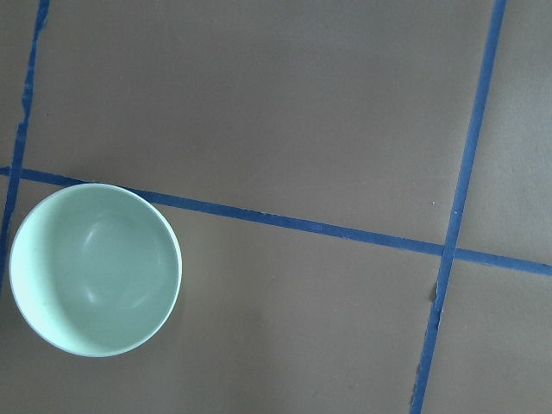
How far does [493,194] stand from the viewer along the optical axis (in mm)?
353

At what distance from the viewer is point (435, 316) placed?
1.175 feet

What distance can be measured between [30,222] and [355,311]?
281 mm

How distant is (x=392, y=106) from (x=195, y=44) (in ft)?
0.605

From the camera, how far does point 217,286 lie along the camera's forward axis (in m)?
0.363

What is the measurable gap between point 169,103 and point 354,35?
17.6 cm

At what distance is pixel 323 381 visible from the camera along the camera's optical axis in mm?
362

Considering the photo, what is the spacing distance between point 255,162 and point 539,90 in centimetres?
25.8

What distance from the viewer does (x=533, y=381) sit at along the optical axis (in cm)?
35.8

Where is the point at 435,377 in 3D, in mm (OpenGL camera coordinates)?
(143, -155, -360)

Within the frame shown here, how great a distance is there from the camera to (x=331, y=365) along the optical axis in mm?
362

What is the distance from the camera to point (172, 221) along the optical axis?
14.32 inches

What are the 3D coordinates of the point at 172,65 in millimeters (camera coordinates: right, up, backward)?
(-94, 126, -357)

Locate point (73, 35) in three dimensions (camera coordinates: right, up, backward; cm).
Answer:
(-18.3, 15.3, -35.9)

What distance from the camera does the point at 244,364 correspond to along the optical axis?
0.364 m

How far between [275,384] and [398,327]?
0.122 meters

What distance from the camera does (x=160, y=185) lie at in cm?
36.2
